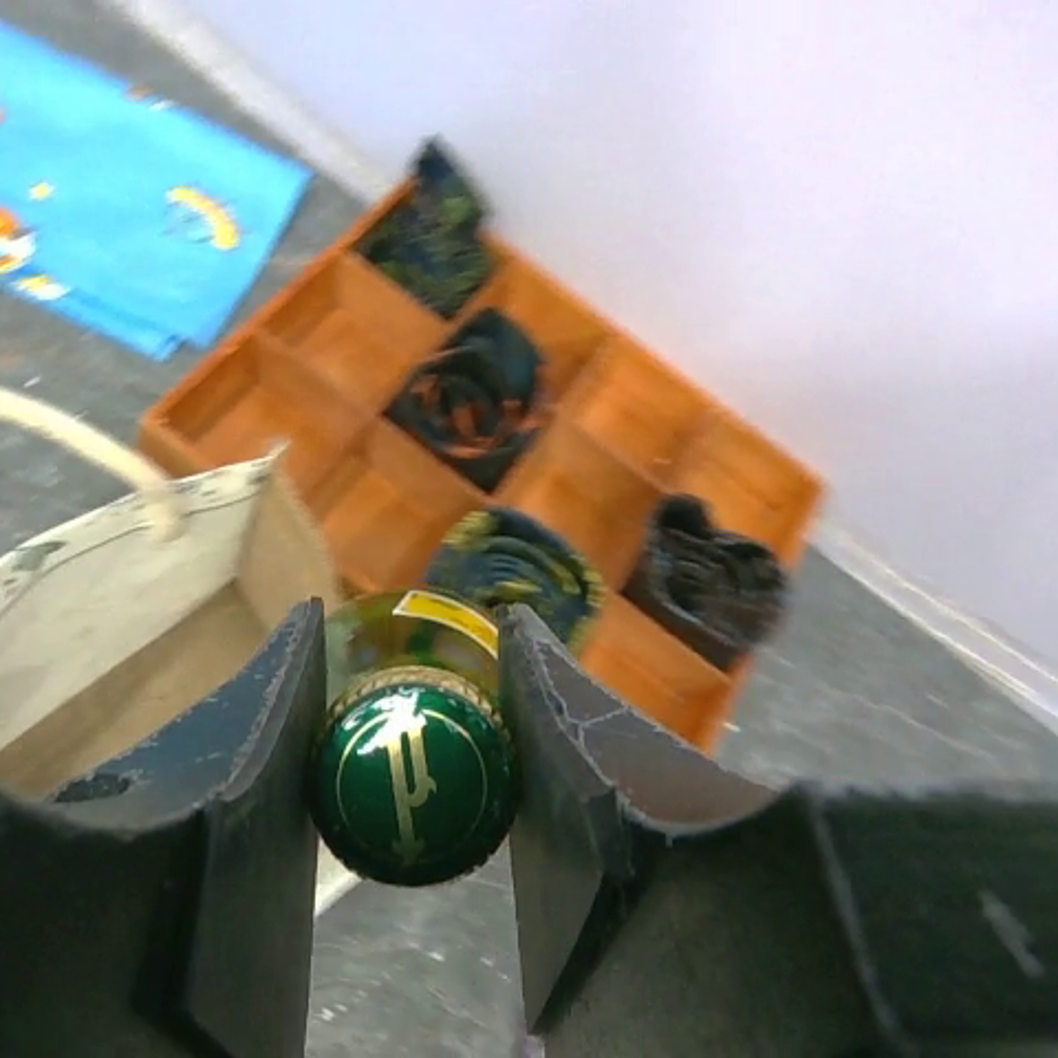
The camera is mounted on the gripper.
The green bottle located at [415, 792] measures 24 millimetres across.
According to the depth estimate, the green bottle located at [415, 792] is 107 millimetres from the camera.
